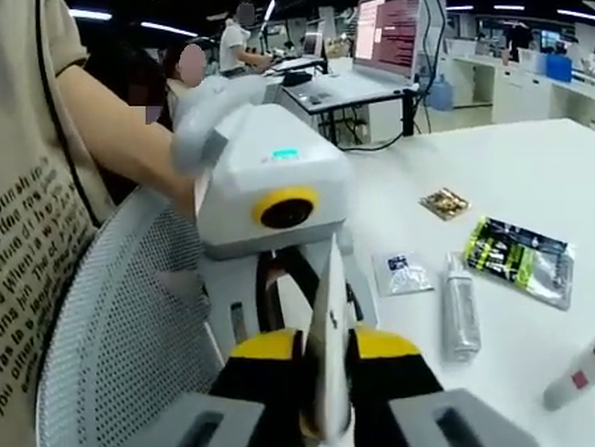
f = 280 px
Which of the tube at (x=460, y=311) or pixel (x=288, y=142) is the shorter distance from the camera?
pixel (x=288, y=142)
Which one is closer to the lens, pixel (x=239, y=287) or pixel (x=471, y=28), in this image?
pixel (x=239, y=287)
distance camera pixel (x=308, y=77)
about 30 inches
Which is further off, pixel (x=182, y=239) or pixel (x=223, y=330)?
pixel (x=182, y=239)
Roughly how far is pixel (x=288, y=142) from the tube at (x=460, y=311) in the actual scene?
about 8 inches
